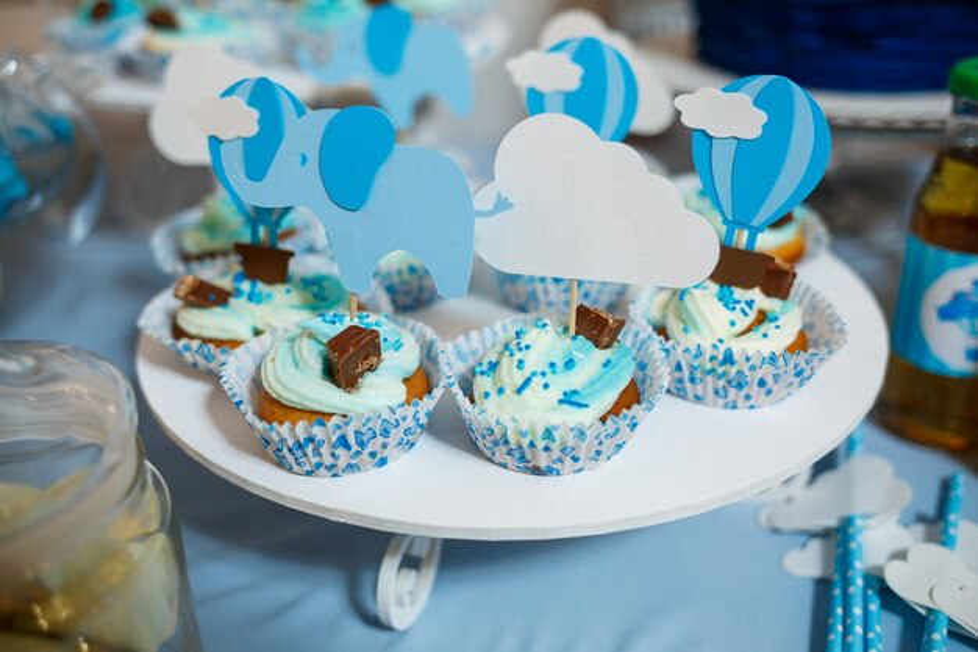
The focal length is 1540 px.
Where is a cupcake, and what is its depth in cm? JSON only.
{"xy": [242, 307], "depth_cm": 53.7}
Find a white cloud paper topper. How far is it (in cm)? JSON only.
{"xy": [588, 210], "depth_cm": 46.8}
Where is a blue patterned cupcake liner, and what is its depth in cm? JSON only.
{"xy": [214, 269], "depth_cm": 59.6}
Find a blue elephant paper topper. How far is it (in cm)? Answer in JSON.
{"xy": [353, 185], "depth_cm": 47.2}
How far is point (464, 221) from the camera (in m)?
0.467
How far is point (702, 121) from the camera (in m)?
0.484
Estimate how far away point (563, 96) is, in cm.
55.6
